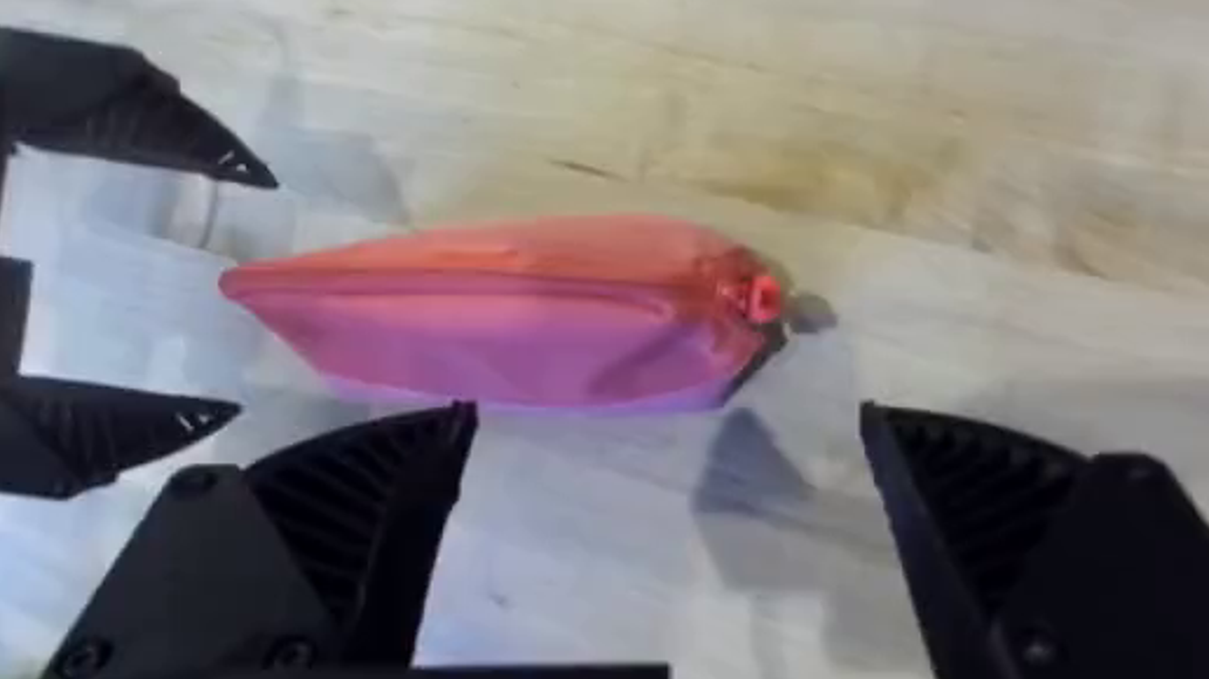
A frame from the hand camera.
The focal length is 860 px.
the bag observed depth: 32.3cm
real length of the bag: 22.6cm
